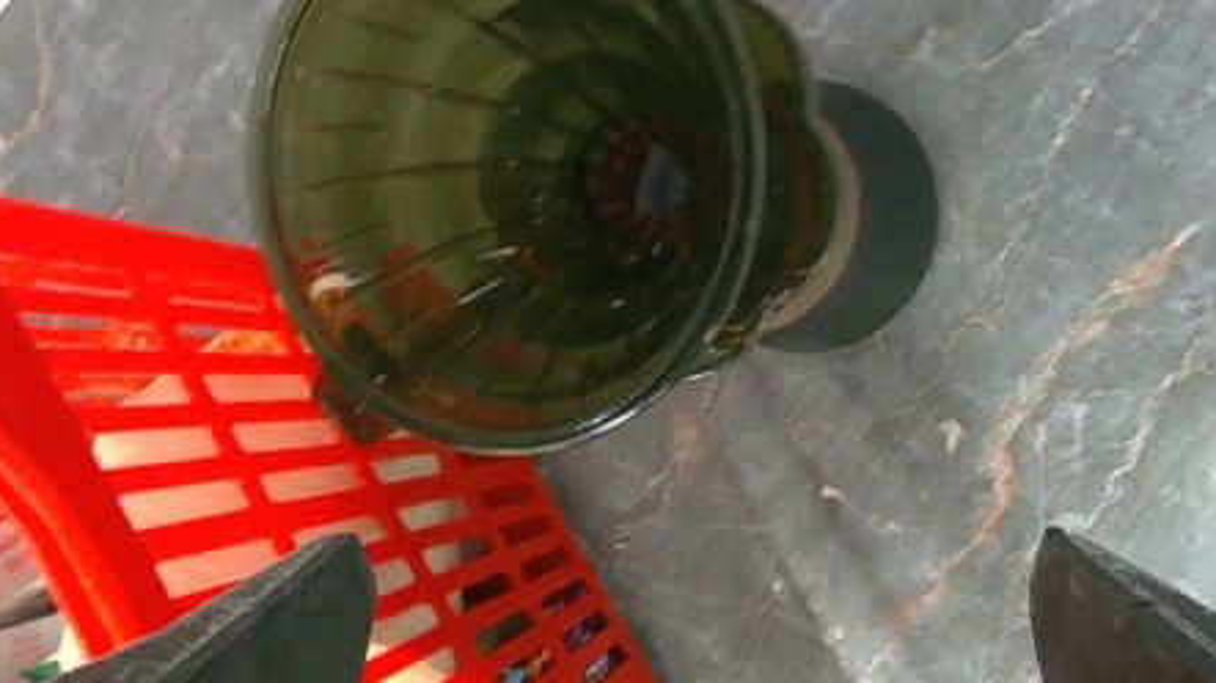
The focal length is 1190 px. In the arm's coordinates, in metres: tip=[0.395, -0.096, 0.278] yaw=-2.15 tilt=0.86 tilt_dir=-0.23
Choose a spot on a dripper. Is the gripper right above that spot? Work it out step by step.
Dripper: pixel (515, 144)
Going straight down, the gripper lands at: (1004, 405)
Offset right in the image ~ -0.086 m
Offset up in the image ~ 0.070 m
Image right, in the arm's axes = (cos(yaw), sin(yaw)) = (cos(-2.15), sin(-2.15)) = (-0.547, -0.837)
Image up, in the arm's axes = (-sin(yaw), cos(yaw)) = (0.837, -0.547)
Move = offset right * image right + offset up * image up = -0.086 * (-0.547, -0.837) + 0.070 * (0.837, -0.547) = (0.106, 0.034) m
Goal = tip + move = (0.395, -0.096) + (0.106, 0.034) = (0.501, -0.062) m
Length of the move = sqrt(0.106**2 + 0.034**2) = 0.111 m
Lined up (within 0.02 m)? 0.111 >= 0.02, so no
